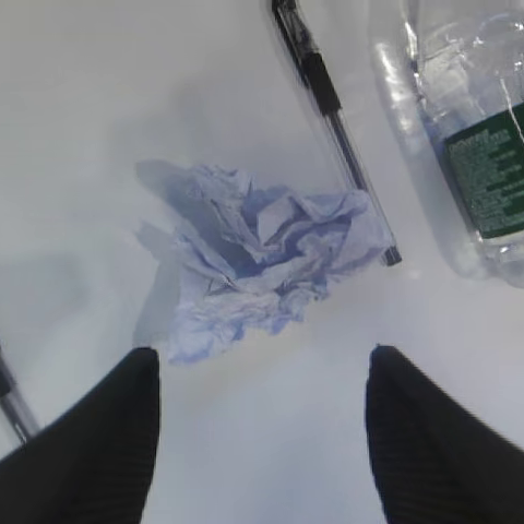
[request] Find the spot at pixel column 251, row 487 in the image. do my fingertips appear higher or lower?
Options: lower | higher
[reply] higher
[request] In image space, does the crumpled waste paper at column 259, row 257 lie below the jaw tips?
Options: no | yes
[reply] no
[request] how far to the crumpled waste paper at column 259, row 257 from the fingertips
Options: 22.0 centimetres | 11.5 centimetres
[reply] 11.5 centimetres
